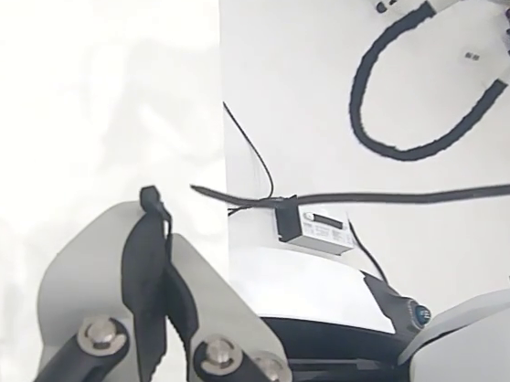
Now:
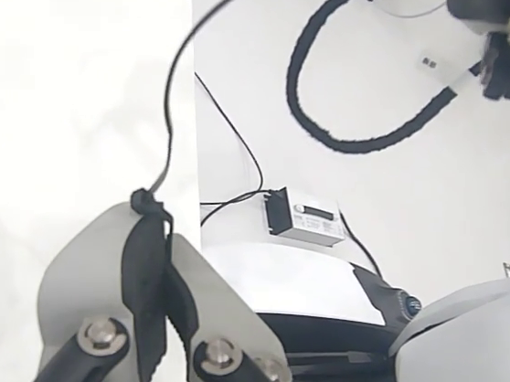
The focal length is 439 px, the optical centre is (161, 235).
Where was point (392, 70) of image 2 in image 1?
[401, 82]
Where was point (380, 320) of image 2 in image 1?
[390, 328]
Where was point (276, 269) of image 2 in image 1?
[286, 274]
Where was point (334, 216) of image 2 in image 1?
[344, 225]
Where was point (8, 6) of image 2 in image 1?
[50, 11]
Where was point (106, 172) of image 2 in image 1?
[141, 172]
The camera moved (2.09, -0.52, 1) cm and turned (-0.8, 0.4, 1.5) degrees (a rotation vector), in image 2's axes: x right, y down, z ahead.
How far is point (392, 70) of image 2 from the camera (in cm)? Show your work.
In image 1: (401, 82)
Lens distortion: small
Corrected for the turn = (401, 82) rotated by (0.8, -0.4, -1.5) degrees = (394, 69)
Disparity in x = 394 - 392 = 2 px, too small to triangulate
Depth ≈ 233.5 cm
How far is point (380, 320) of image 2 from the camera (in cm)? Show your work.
In image 1: (390, 328)
Lens distortion: small
Corrected for the turn = (390, 328) rotated by (0.8, -0.4, -1.5) degrees = (388, 315)
Disparity in x = 388 - 380 = 8 px, too small to triangulate
Depth ≈ 78.8 cm
